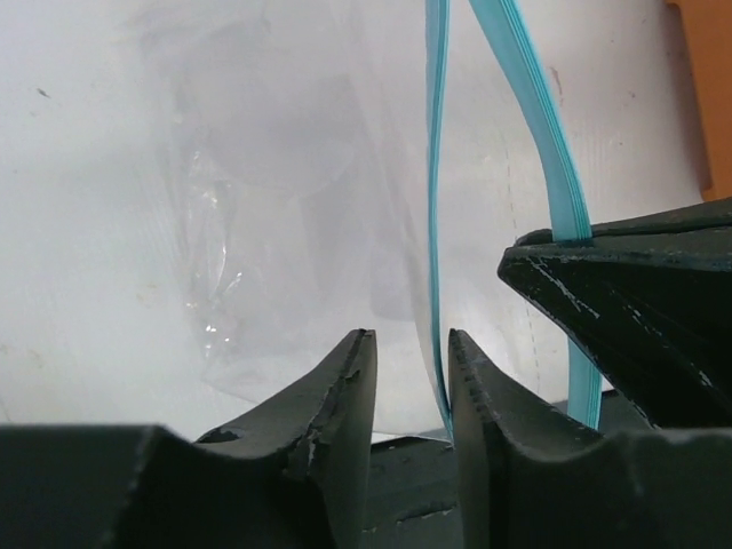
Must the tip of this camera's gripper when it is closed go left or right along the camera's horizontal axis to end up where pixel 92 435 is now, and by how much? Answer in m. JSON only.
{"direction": "left", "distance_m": 0.031}

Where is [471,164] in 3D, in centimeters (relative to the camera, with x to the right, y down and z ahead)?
(7.1, -7.5, 33.2)

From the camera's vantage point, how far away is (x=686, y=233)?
0.115 metres

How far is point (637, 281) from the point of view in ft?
0.406

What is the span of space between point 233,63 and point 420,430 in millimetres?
282

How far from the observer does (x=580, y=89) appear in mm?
323

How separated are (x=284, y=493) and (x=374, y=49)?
1.028 ft

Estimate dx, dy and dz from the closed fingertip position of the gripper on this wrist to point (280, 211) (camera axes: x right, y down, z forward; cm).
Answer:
(-6.9, -6.2, 18.6)

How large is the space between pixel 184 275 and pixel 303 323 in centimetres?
8.4

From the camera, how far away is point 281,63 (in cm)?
31.7

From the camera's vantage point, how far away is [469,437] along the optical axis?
87mm

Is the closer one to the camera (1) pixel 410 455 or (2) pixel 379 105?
(2) pixel 379 105

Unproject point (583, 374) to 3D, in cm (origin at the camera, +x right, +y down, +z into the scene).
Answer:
(7.5, 3.5, 16.5)

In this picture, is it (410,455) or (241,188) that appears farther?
(410,455)

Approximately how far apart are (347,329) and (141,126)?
185 millimetres

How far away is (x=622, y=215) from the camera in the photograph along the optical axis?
1.116 ft

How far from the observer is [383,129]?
12.84 inches

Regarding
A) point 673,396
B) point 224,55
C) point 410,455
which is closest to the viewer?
point 673,396

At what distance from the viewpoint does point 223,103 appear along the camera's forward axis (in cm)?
32.1

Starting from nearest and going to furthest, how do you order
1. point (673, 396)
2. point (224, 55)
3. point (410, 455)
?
point (673, 396)
point (224, 55)
point (410, 455)

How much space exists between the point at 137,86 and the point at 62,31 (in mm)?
50

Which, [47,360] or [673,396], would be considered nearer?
[673,396]

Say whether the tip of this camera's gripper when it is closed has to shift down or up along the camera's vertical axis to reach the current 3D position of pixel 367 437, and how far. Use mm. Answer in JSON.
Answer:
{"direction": "down", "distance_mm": 21}

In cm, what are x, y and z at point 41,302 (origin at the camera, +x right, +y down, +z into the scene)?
(-21.1, 1.8, 34.2)

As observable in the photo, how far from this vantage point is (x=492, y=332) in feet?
1.161

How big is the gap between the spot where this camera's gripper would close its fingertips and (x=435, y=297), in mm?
200

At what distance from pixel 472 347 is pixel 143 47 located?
29.6 cm
